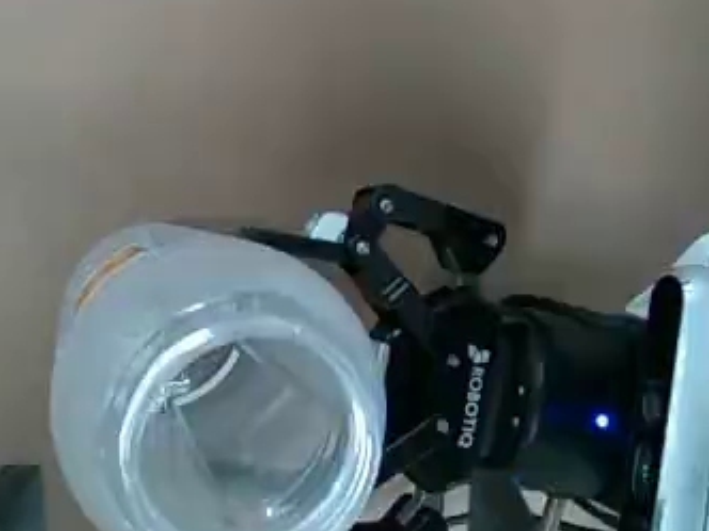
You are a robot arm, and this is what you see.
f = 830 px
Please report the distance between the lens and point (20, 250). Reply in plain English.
The range from the camera to point (20, 250) is 15.0 in.
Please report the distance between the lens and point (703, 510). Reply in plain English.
The range from the camera to point (703, 510) is 10.9 in.
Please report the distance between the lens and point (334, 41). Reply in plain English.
The range from the camera to point (334, 41) is 16.8 in.
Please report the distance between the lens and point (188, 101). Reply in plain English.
The range from the camera to point (188, 101) is 15.9 in.
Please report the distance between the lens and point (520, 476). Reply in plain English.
The range from the camera to point (520, 476) is 12.2 in.
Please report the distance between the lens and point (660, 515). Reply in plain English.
The range from the camera to point (660, 515) is 10.9 in.
